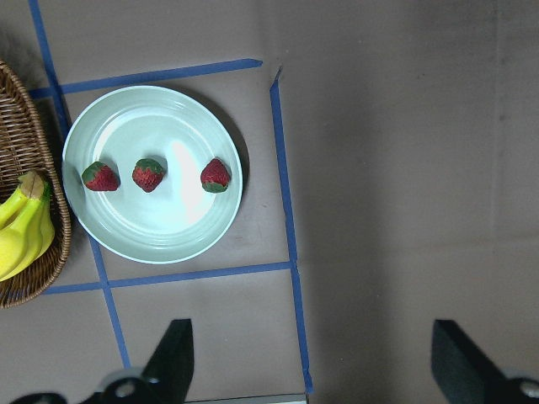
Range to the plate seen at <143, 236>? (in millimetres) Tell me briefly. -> The plate seen at <143, 236> sits 458 millimetres from the camera.
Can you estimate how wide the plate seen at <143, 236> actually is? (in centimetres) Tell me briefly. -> The plate seen at <143, 236> has a width of 19.6 centimetres.
